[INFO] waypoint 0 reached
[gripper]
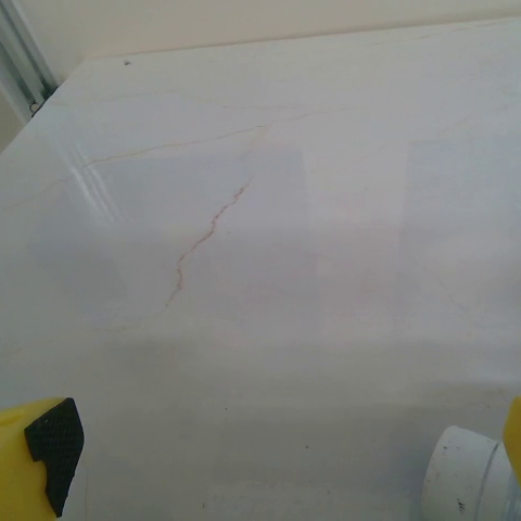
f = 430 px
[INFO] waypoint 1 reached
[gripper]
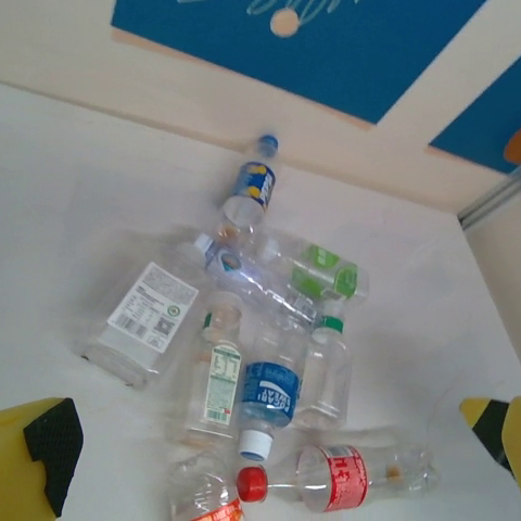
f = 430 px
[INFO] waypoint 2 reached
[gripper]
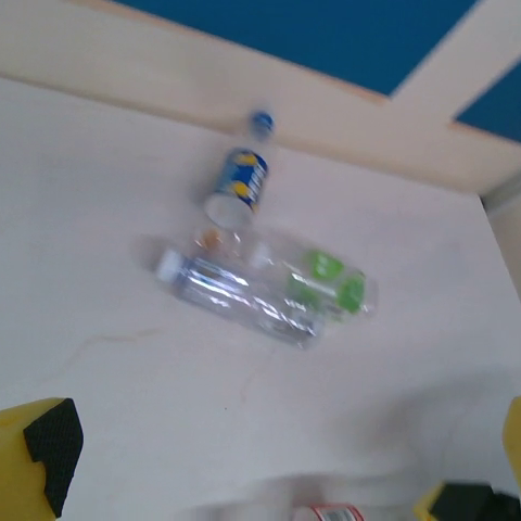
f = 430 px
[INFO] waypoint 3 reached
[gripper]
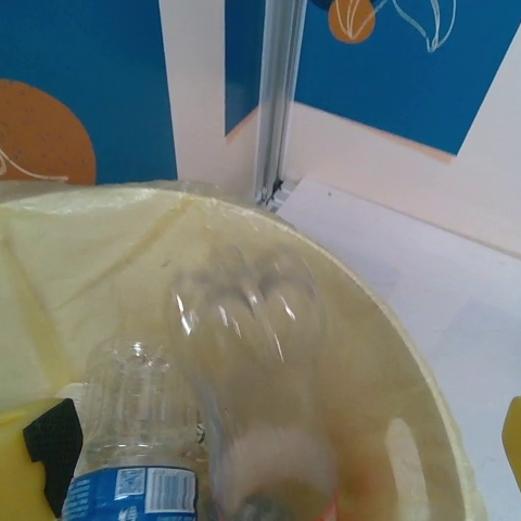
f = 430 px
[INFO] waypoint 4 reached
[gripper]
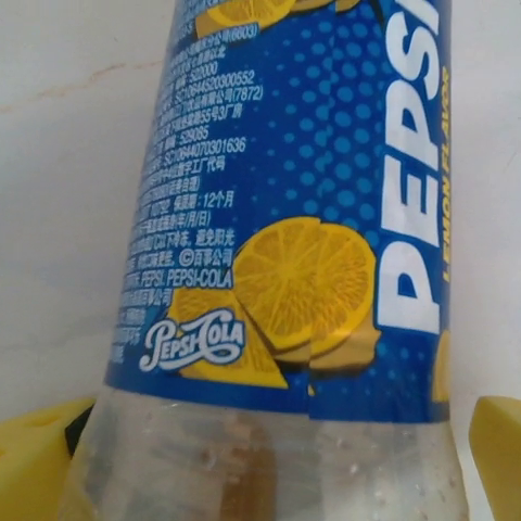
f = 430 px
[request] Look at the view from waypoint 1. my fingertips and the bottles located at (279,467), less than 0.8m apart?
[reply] yes
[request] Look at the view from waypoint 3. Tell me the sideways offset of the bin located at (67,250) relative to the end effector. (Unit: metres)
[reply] left by 0.122
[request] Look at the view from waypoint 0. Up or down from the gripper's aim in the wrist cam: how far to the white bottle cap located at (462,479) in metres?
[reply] down by 0.048
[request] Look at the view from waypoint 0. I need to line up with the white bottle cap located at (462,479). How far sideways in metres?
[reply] right by 0.055
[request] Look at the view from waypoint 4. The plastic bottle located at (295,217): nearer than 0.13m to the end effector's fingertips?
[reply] yes
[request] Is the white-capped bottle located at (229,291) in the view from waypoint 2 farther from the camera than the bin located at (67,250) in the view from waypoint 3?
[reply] yes
